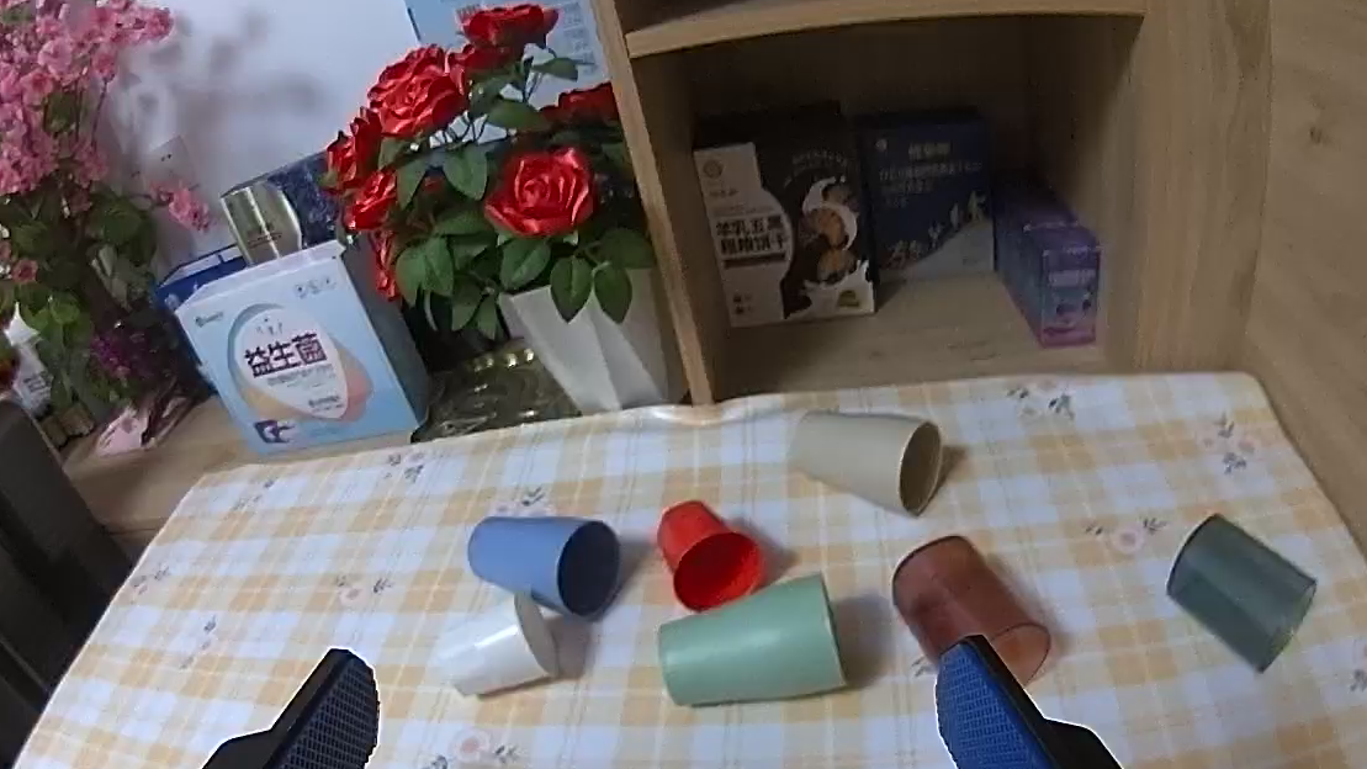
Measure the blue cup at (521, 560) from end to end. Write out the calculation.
Physical span ~ 11.2 cm
Edges: (469, 553), (618, 573)
Apparent span = sqrt((618 - 469)**2 + (573 - 553)**2) = 150 px
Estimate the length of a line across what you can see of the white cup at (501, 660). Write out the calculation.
Physical span ~ 5.3 cm
Edges: (478, 615), (515, 687)
Apparent span = sqrt((515 - 478)**2 + (687 - 615)**2) = 81 px
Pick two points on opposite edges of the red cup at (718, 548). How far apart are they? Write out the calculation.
Physical span ~ 5.9 cm
Edges: (668, 564), (750, 538)
Apparent span = sqrt((750 - 668)**2 + (564 - 538)**2) = 86 px
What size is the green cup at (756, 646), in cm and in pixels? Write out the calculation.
Physical span ~ 10.3 cm
Edges: (661, 668), (834, 629)
Apparent span = sqrt((834 - 661)**2 + (668 - 629)**2) = 177 px
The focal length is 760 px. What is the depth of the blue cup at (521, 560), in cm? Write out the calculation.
Depth = focal length * physical span / apparent span = 760 * 11.2 / 150 = 56.7 cm
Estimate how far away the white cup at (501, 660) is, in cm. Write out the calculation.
Depth = focal length * physical span / apparent span = 760 * 5.3 / 81 = 49.7 cm
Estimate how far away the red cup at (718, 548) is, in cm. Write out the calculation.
Depth = focal length * physical span / apparent span = 760 * 5.9 / 86 = 52.1 cm
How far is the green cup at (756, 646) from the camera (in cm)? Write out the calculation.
Depth = focal length * physical span / apparent span = 760 * 10.3 / 177 = 44.2 cm
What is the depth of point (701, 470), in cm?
64.2
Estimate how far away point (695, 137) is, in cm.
76.9
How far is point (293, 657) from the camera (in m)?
0.573
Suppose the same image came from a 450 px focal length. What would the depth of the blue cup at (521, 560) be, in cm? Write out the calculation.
Depth = focal length * physical span / apparent span = 450 * 11.2 / 150 = 33.6 cm
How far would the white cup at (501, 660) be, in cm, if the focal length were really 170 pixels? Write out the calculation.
Depth = focal length * physical span / apparent span = 170 * 5.3 / 81 = 11.1 cm
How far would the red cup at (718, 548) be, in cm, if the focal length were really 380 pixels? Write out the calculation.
Depth = focal length * physical span / apparent span = 380 * 5.9 / 86 = 26.1 cm
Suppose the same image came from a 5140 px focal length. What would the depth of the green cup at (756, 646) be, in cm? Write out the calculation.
Depth = focal length * physical span / apparent span = 5140 * 10.3 / 177 = 299.1 cm
